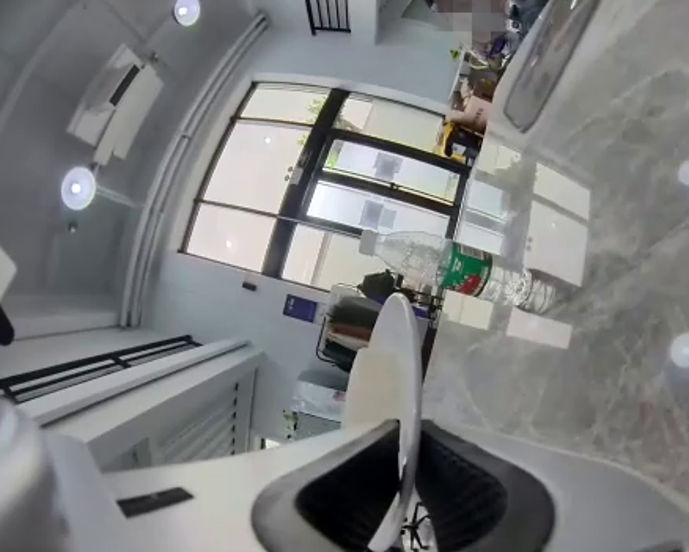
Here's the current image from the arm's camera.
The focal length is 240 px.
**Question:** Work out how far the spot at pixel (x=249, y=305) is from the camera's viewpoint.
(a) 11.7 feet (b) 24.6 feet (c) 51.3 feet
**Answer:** a

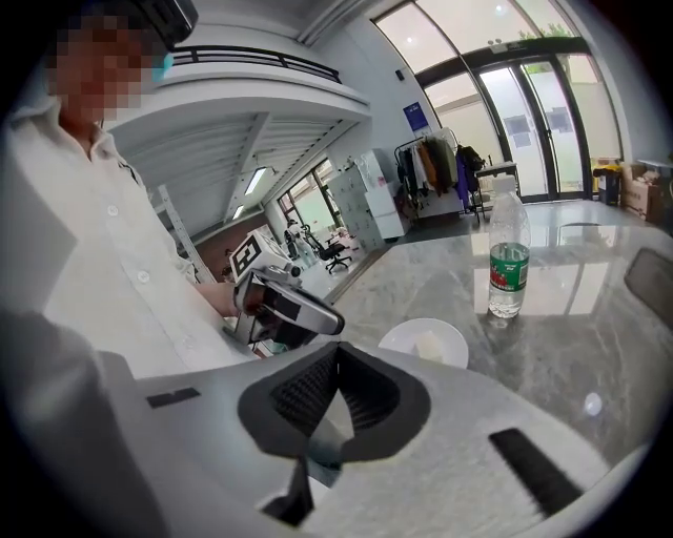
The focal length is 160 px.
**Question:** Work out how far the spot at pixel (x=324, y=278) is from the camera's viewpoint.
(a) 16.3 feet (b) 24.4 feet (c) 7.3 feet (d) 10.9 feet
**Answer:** d

